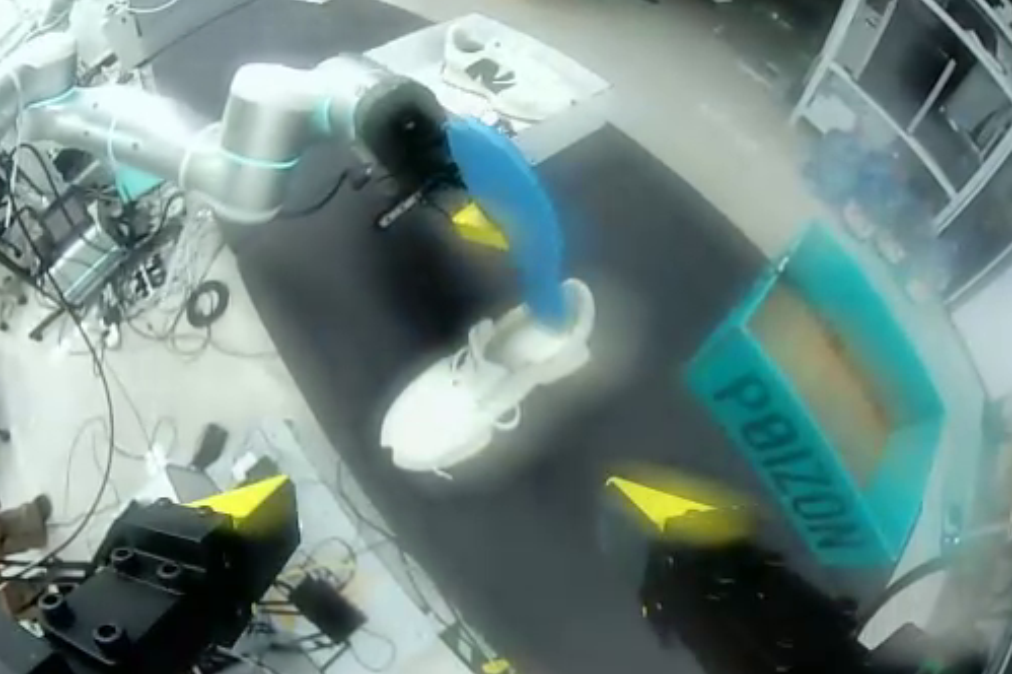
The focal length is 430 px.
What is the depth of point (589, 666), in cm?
37.7
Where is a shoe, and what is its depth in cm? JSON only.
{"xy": [465, 400], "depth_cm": 43.2}
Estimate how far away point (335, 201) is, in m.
0.654
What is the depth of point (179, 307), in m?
1.467
